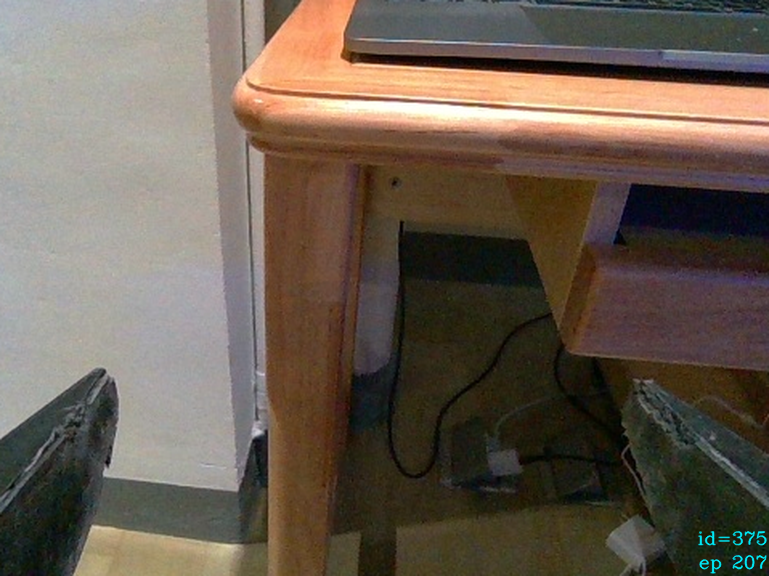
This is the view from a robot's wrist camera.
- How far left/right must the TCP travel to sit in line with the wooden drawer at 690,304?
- 15.0 cm right
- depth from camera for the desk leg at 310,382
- approximately 34.3 cm
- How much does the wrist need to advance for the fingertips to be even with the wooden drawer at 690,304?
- approximately 14.4 cm
